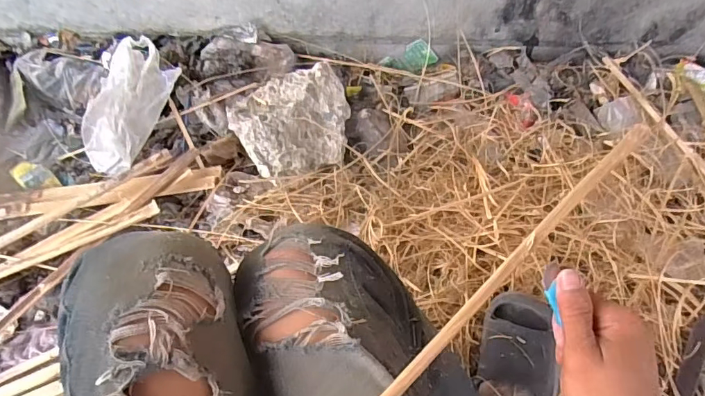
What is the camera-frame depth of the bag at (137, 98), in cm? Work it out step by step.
Opposite edges: (152, 42), (92, 167)
True size across the line of sight ≈ 25.9 cm
Apparent size = √((152 − 92)² + (167 − 42)²) = 139 px
Focal length ≈ 480 px
Distance from the camera = focal length × true size ÷ apparent size = 480 × 25.9 ÷ 139 = 89.4 cm
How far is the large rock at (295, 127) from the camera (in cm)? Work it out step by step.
Opposite edges: (228, 128), (344, 88)
True size across the line of sight ≈ 23.1 cm
Apparent size = √((344 − 228)² + (128 − 88)²) = 123 px
Distance from the camera = focal length × true size ÷ apparent size = 480 × 23.1 ÷ 123 = 90.1 cm
